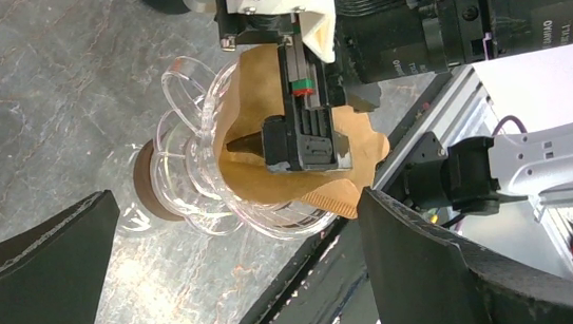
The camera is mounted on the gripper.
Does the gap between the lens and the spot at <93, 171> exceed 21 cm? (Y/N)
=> Y
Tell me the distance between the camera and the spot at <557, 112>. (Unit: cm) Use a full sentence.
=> The distance from the camera to the spot at <557, 112> is 79.9 cm.
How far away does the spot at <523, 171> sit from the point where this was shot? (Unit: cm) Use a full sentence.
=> Seen from the camera, the spot at <523, 171> lies at a depth of 49.7 cm.
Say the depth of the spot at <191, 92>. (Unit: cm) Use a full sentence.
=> The spot at <191, 92> is at a depth of 45.9 cm.
